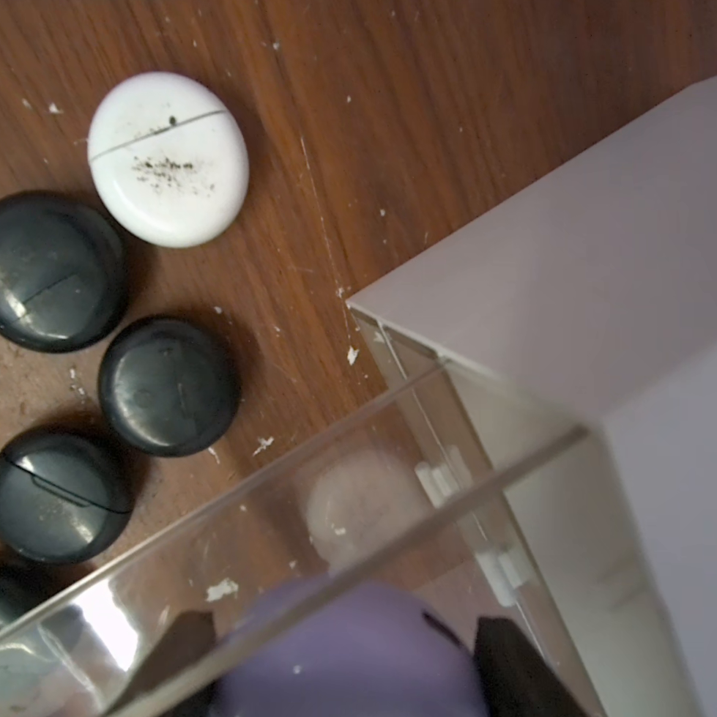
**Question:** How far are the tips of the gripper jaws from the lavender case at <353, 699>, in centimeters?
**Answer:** 1.9

